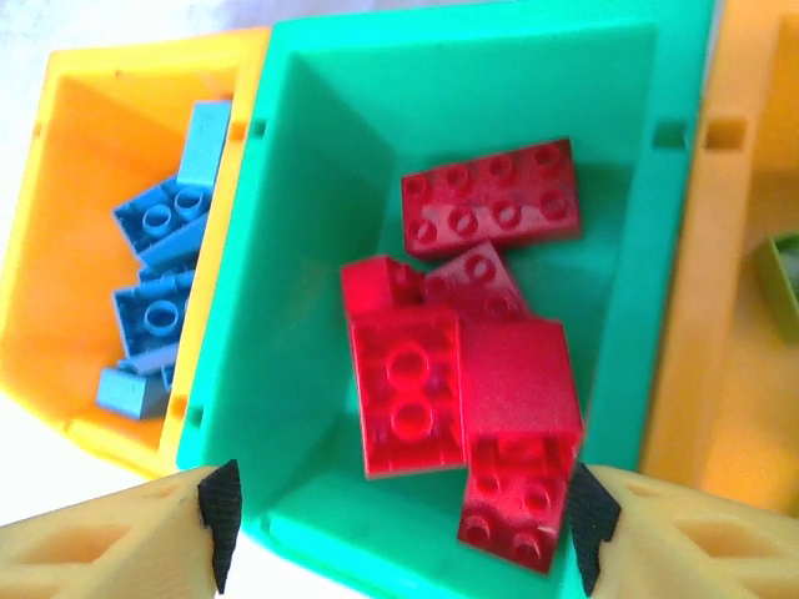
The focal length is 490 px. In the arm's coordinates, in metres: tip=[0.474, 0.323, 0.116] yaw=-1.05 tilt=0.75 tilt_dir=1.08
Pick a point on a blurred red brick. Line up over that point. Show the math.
Blurred red brick: pixel (514, 499)
Where the gripper would land: (492, 451)
Error right in the picture ≈ 0.003 m
Error up in the picture ≈ -0.017 m
Picture right, in the arm's axes = (cos(yaw), sin(yaw)) = (cos(-1.05), sin(-1.05)) = (0.498, -0.867)
Picture up, in the arm's axes = (-sin(yaw), cos(yaw)) = (0.867, 0.498)
Move = error right · picture right + error up · picture up = 0.003 · (0.498, -0.867) + (-0.017) · (0.867, 0.498) = (-0.013, -0.011) m
Goal = tip + move = (0.474, 0.323) + (-0.013, -0.011) = (0.461, 0.312) m
Length of the move = √((-0.013)² + (-0.011)²) = 0.017 m
Lined up to begin with (within 0.02 m)? 0.017 < 0.02, so yes
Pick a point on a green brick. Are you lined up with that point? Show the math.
Green brick: pixel (780, 281)
Where the gripper would land: (492, 451)
Error right in the picture ≈ 0.081 m
Error up in the picture ≈ 0.049 m
Picture right, in the arm's axes = (cos(yaw), sin(yaw)) = (cos(-1.05), sin(-1.05)) = (0.498, -0.867)
Picture up, in the arm's axes = (-sin(yaw), cos(yaw)) = (0.867, 0.498)
Move = error right · picture right + error up · picture up = 0.081 · (0.498, -0.867) + 0.049 · (0.867, 0.498) = (0.083, -0.046) m
Goal = tip + move = (0.474, 0.323) + (0.083, -0.046) = (0.557, 0.277) m
Length of the move = √(0.083² + (-0.046)²) = 0.095 m
Lined up (within 0.02 m)? 0.095 ≥ 0.02, so no
